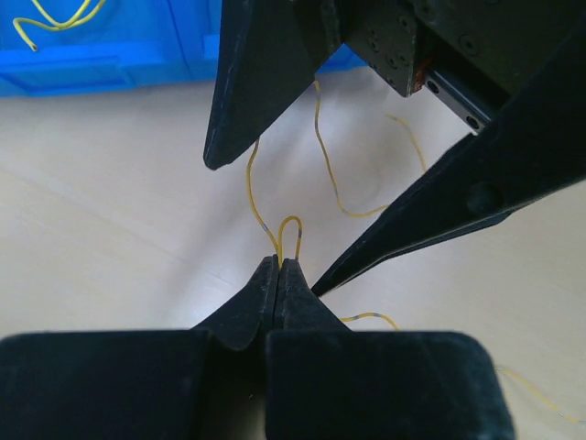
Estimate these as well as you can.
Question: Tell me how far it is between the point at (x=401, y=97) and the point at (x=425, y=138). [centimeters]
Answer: 3.8cm.

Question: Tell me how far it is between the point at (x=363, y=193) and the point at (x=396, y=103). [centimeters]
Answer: 7.9cm.

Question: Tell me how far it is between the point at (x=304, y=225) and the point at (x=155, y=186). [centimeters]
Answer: 11.6cm.

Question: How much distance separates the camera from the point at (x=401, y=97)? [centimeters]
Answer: 28.7cm.

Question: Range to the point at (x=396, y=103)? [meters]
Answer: 0.286m.

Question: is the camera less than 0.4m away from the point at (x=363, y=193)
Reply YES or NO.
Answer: YES.

